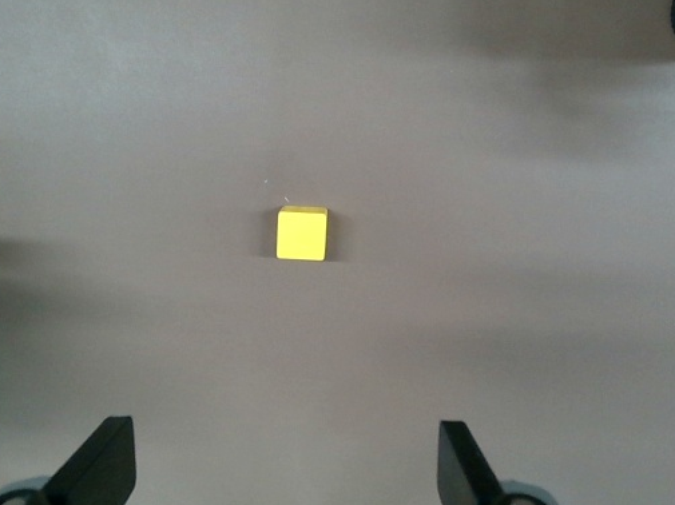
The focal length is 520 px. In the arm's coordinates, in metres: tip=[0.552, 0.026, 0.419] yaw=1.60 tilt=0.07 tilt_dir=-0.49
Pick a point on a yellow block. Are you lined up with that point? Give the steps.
Yellow block: at (302, 226)
Spot straight below the gripper: (323, 240)
Gap right in the image ≈ -0.021 m
Gap up in the image ≈ 0.015 m
Image right, in the arm's axes = (cos(yaw), sin(yaw)) = (cos(1.60), sin(1.60)) = (-0.029, 1.000)
Image up, in the arm's axes = (-sin(yaw), cos(yaw)) = (-1.000, -0.029)
Move = gap right · image right + gap up · image up = -0.021 · (-0.029, 1.000) + 0.015 · (-1.000, -0.029) = (-0.014, -0.021) m
Goal = tip + move = (0.552, 0.026) + (-0.014, -0.021) = (0.538, 0.005) m
Length of the move = √((-0.014)² + (-0.021)²) = 0.025 m
Lined up (within 0.02 m)? 0.025 ≥ 0.02, so no
